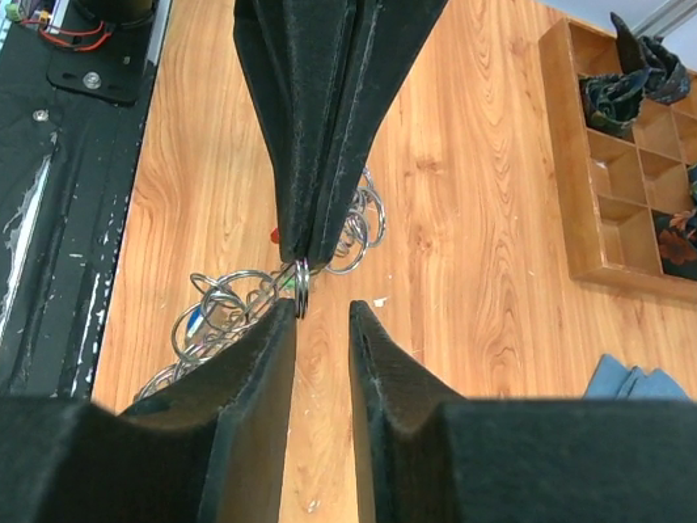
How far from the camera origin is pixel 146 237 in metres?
0.405

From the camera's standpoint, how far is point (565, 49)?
640mm

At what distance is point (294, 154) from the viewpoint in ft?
0.406

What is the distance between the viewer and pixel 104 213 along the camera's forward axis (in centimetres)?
39.7

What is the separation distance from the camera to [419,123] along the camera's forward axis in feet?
1.832

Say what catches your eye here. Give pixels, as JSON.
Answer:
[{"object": "pinched ring", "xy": [301, 283]}]

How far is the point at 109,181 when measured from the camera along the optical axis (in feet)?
1.332

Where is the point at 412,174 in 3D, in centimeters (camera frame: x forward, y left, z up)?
(53.2, -6.6, 9.1)

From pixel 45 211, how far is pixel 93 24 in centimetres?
17.6

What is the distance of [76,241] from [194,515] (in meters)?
0.376

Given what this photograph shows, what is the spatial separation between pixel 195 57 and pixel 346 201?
410 mm

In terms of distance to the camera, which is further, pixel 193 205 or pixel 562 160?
pixel 562 160

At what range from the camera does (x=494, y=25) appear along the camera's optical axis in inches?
26.12

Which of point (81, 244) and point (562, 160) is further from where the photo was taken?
point (562, 160)

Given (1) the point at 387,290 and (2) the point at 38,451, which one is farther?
(1) the point at 387,290

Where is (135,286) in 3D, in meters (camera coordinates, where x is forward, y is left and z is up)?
(0.391, 0.164, -0.019)

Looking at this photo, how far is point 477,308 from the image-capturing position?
512 millimetres

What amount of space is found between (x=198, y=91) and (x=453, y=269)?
0.983 ft
